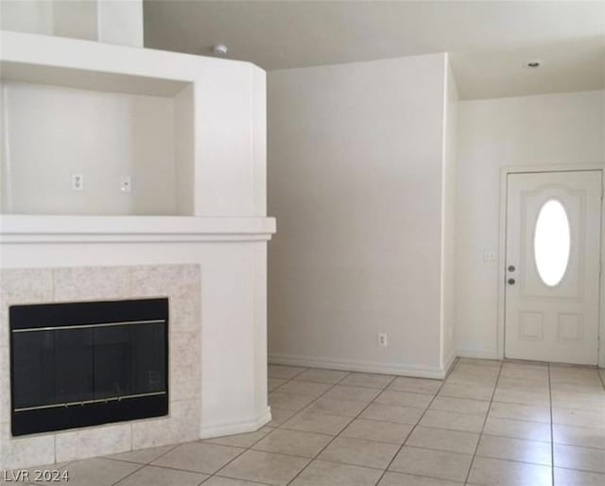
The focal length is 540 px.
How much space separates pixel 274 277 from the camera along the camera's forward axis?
5203mm

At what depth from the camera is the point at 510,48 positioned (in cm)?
430

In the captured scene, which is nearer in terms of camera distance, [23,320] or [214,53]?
[23,320]

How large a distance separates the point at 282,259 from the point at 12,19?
2895mm

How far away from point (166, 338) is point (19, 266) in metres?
0.90

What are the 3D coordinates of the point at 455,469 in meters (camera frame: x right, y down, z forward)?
(0.82, 1.22, 2.91)

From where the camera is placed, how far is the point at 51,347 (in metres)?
2.99

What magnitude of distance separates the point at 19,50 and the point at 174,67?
814mm

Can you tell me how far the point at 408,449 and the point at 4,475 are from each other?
87.1 inches

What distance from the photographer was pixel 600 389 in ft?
14.8

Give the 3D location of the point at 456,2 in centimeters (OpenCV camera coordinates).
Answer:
(102, -159, 358)

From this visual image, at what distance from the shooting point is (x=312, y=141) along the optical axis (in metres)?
5.02

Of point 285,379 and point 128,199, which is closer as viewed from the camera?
point 128,199

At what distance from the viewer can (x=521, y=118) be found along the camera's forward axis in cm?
547

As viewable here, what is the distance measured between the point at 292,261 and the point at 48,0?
287 centimetres

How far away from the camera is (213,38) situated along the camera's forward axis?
425cm

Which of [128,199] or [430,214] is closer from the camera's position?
[128,199]

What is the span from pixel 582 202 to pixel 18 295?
4.95 meters

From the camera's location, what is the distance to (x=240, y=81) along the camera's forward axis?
338 centimetres

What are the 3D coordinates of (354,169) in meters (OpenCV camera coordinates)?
(0.46, -0.66, 4.87)

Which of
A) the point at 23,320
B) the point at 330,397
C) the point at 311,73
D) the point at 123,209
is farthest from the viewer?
the point at 311,73

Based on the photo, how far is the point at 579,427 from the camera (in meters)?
3.56

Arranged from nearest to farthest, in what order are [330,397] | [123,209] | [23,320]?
[23,320] < [123,209] < [330,397]
